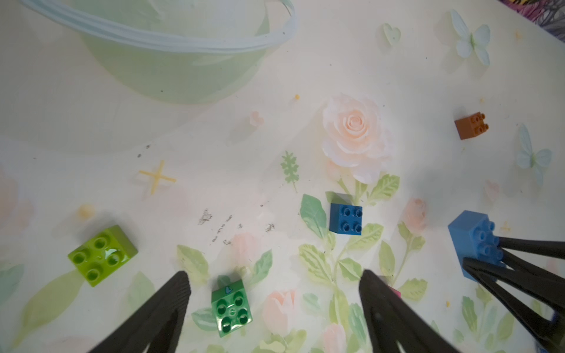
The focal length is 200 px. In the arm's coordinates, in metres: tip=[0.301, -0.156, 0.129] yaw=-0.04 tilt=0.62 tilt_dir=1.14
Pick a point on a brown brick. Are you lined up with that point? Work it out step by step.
Brown brick: at (472, 125)
Going straight down, the gripper lands at: (246, 231)
Offset right in the image ≈ 0.354 m
Offset up in the image ≈ 0.136 m
Image right, in the arm's axes = (cos(yaw), sin(yaw)) = (cos(-0.04), sin(-0.04)) = (0.999, -0.040)
Image up, in the arm's axes = (-sin(yaw), cos(yaw)) = (0.040, 0.999)
Move = offset right · image right + offset up · image up = 0.354 · (0.999, -0.040) + 0.136 · (0.040, 0.999) = (0.359, 0.122) m
New position = tip + move = (0.301, -0.156) + (0.359, 0.122) = (0.660, -0.034) m
Distance to move = √(0.359² + 0.122²) = 0.379 m
Lined up (within 0.02 m)? 0.379 ≥ 0.02, so no
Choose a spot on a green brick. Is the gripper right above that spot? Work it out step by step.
Green brick: at (232, 309)
Going straight down, the gripper lands at: (246, 231)
Offset right in the image ≈ -0.016 m
Offset up in the image ≈ -0.062 m
Image right, in the arm's axes = (cos(yaw), sin(yaw)) = (cos(-0.04), sin(-0.04)) = (0.999, -0.040)
Image up, in the arm's axes = (-sin(yaw), cos(yaw)) = (0.040, 0.999)
Move = offset right · image right + offset up · image up = -0.016 · (0.999, -0.040) + (-0.062) · (0.040, 0.999) = (-0.018, -0.061) m
New position = tip + move = (0.301, -0.156) + (-0.018, -0.061) = (0.283, -0.217) m
Distance to move = √((-0.018)² + (-0.061)²) = 0.064 m
Lined up (within 0.02 m)? 0.064 ≥ 0.02, so no
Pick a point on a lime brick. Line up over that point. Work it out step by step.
Lime brick: at (102, 254)
Going straight down, the gripper lands at: (246, 231)
Offset right in the image ≈ -0.122 m
Offset up in the image ≈ -0.008 m
Image right, in the arm's axes = (cos(yaw), sin(yaw)) = (cos(-0.04), sin(-0.04)) = (0.999, -0.040)
Image up, in the arm's axes = (-sin(yaw), cos(yaw)) = (0.040, 0.999)
Move = offset right · image right + offset up · image up = -0.122 · (0.999, -0.040) + (-0.008) · (0.040, 0.999) = (-0.122, -0.003) m
New position = tip + move = (0.301, -0.156) + (-0.122, -0.003) = (0.179, -0.159) m
Distance to move = √((-0.122)² + (-0.003)²) = 0.122 m
Already lined up (within 0.02 m)? 0.122 ≥ 0.02, so no
